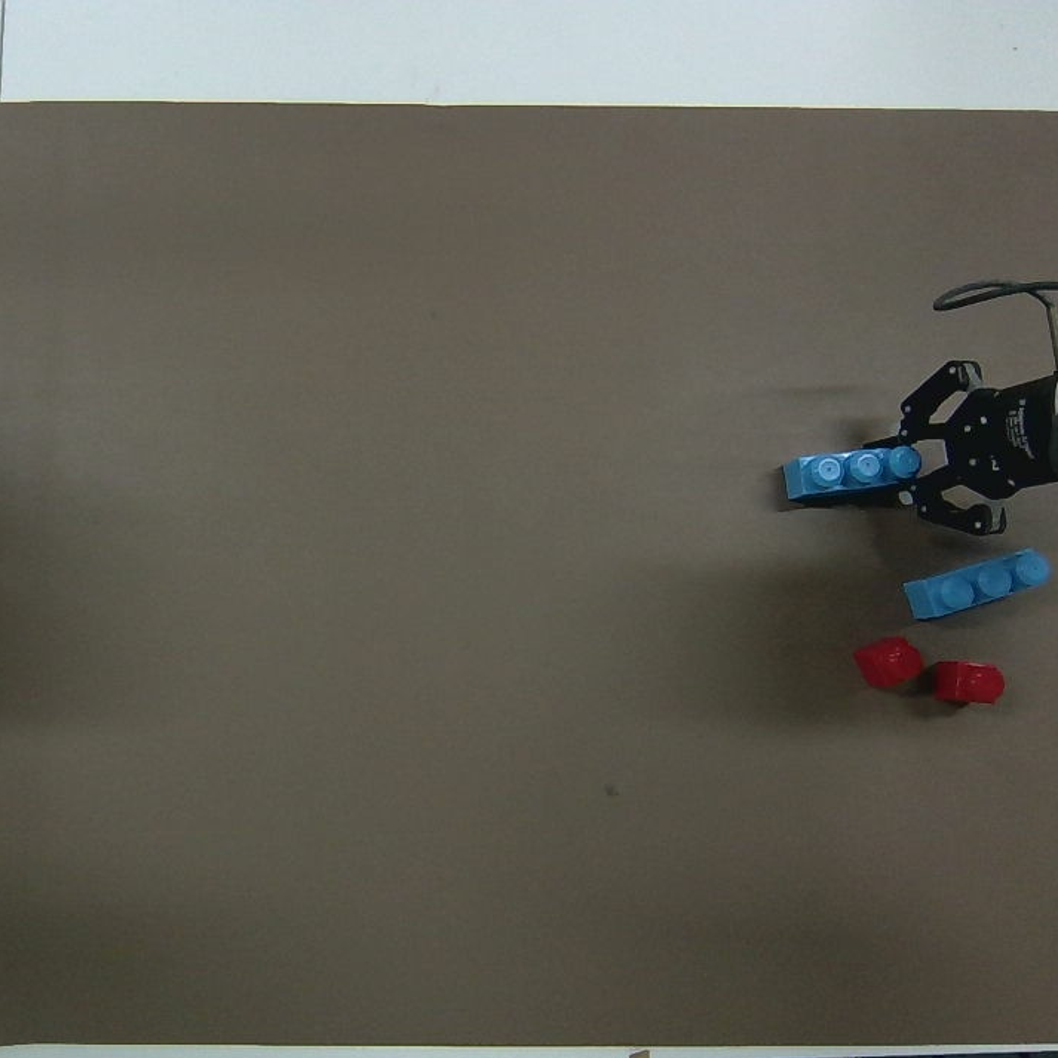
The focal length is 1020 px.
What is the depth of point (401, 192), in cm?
89.1
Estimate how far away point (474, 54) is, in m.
0.911
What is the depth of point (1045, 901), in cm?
82.1
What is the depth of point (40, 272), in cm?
88.5
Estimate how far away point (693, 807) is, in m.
0.835
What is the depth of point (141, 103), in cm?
89.4
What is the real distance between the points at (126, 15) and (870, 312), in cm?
71.0
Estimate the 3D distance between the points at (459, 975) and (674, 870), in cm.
19.3
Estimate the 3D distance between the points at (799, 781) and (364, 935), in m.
0.377
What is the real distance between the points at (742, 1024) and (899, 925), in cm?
15.0
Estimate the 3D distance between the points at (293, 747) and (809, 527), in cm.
46.9
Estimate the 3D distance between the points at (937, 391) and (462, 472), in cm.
37.8
